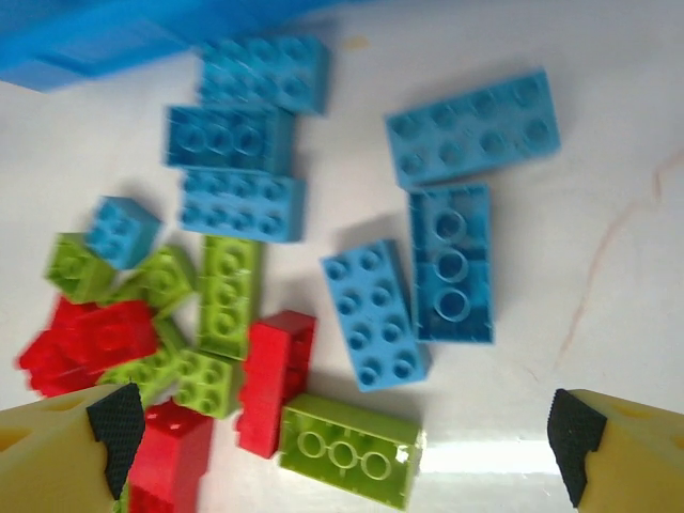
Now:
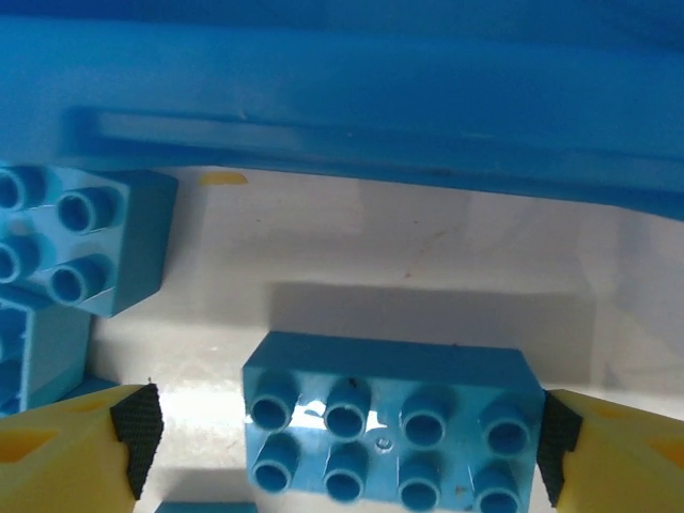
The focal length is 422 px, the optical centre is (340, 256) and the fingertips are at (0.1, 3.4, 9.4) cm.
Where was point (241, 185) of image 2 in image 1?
[366, 49]
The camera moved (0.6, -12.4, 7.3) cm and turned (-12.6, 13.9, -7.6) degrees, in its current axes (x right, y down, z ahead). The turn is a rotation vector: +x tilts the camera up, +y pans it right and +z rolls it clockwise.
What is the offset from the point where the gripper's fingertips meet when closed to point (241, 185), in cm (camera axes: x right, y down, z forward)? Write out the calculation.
In image 1: (366, 49)
Lens distortion: small
With the camera's turn undone = (366, 49) rotated by (12.6, -13.9, 7.6) degrees = (297, -85)
Shift in y = -85 - 185 = -270 px
Pixels from centre = -85 - 256 = -341 px
Depth = (focal length * move down - pixels from centre * move ahead) / shift = (422 * (-12.4) - (-341) * 7.3) / (-270) = (-5232.8 - (-2489.3)) / (-270) = -2743.5 / (-270) = 10.2 cm
Right of the camera = (x - centre x) * depth / focal length = (241 - 340) * 10.2 / 422 = -2.4 cm
Down from the camera = (y - centre y) * depth / focal length = (185 - 256) * 10.2 / 422 = -1.7 cm
From the fingertips = (right, down, depth) - fingertips = (-2.4, -1.7, 10.2) - (0.1, 3.4, 9.4) = (-2.5, -5.1, 0.8) cm
Between the fingers? no
